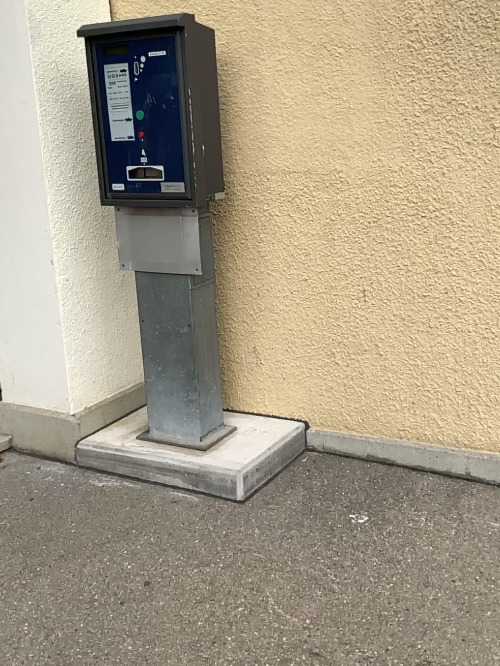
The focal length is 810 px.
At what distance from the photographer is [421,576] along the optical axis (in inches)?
102

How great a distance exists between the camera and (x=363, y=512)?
9.86ft

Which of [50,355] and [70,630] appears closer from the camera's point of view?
[70,630]

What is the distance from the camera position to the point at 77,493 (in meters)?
3.23

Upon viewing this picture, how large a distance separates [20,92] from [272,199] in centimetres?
109

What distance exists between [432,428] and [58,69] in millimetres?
2040

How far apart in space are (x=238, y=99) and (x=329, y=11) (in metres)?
0.52

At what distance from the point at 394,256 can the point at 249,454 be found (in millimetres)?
965

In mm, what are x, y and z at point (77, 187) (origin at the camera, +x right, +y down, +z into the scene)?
(-710, -599, 3327)

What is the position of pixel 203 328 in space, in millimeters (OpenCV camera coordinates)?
(-200, -18, 3497)

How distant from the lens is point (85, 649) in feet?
7.64

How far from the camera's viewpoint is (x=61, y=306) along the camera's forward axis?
3368 millimetres

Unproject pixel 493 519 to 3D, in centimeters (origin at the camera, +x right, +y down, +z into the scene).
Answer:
(87, 66, 290)

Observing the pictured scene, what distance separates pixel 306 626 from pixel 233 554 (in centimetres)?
45

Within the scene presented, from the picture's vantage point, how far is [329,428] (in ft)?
11.4

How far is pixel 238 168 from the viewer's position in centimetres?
336

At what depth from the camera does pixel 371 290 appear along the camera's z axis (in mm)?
3201

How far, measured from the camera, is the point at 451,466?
3.20m

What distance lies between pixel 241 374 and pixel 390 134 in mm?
1247
